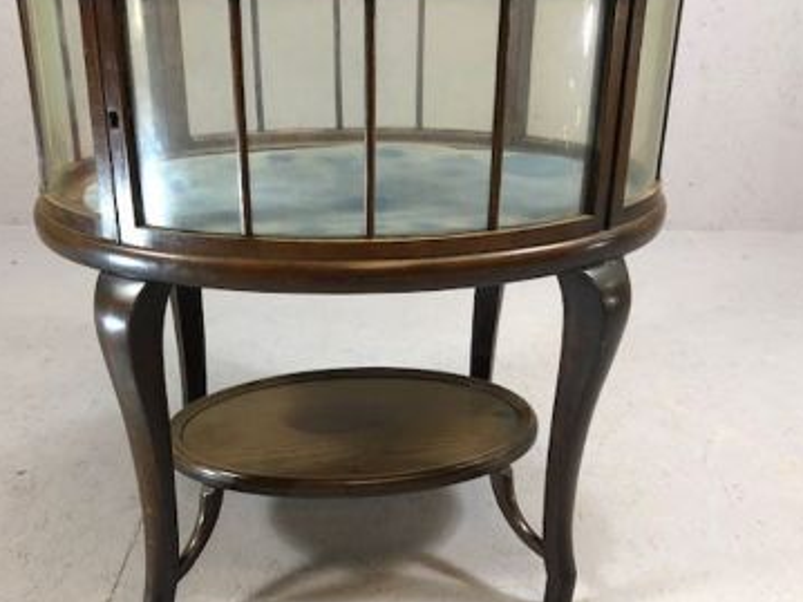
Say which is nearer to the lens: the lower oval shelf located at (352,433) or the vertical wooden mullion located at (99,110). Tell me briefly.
That would be the vertical wooden mullion.
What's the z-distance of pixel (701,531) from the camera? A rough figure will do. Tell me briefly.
Looks like 1.9 m.
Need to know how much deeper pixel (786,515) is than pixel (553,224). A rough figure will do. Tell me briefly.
Depth difference is 0.5 m.
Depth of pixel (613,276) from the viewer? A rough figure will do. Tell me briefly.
Estimated at 1.6 m.
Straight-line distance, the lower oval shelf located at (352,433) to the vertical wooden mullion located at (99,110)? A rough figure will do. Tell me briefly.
approx 0.6 m
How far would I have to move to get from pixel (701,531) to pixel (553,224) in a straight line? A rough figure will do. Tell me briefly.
About 0.6 m.
